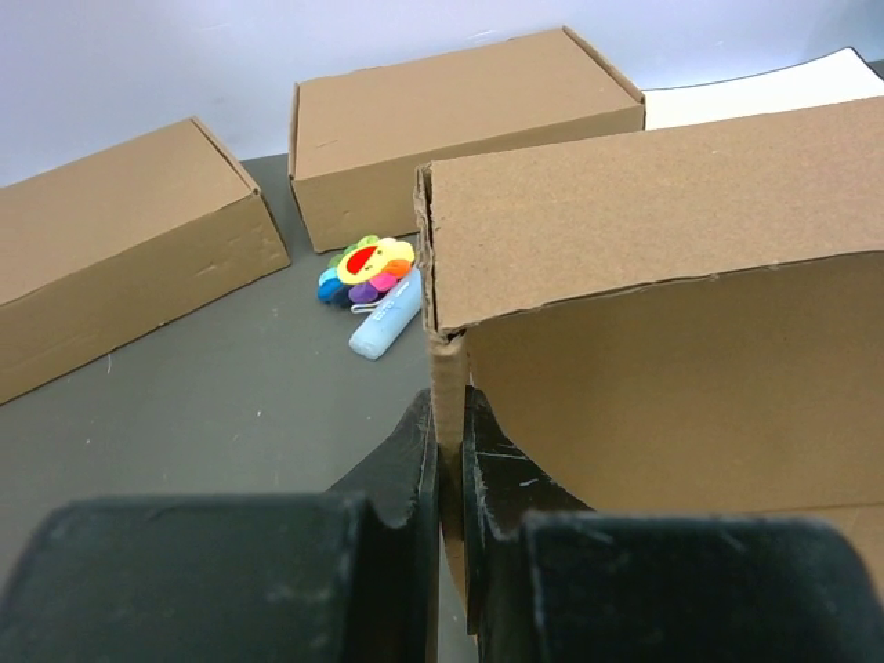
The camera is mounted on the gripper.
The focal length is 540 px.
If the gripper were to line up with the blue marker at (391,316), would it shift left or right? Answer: Left.
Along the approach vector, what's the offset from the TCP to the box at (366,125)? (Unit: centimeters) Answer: ~31.0 cm.
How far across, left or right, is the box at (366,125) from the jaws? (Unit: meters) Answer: Left by 0.068 m.
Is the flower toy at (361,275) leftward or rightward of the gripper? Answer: Left.
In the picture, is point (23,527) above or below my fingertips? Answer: Below.
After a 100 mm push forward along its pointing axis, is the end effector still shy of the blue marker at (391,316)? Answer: Yes.
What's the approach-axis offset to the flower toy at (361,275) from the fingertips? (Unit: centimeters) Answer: ~18.0 cm.
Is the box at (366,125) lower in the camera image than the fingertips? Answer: No.
